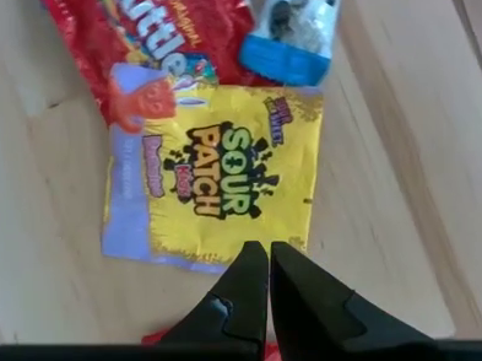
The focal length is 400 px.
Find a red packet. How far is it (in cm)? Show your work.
Position in the image: (169, 23)
Edge pixels: (71, 50), (249, 9)
Span in pixels = √((249 − 71)² + (50 − 9)²) = 183 px
Real span ≈ 7.1 cm
Distance from the camera = focal length × real span ÷ span in pixels = 400 × 7.1 ÷ 183 = 15.5 cm
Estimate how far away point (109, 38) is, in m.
0.15
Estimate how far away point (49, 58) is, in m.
0.17
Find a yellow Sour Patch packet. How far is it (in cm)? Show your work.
Position in the image: (216, 143)
Edge pixels: (112, 160), (312, 188)
Span in pixels = √((312 − 112)² + (188 − 160)²) = 202 px
Real span ≈ 7.7 cm
Distance from the camera = focal length × real span ÷ span in pixels = 400 × 7.7 ÷ 202 = 15.2 cm
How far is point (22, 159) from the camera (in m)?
0.17
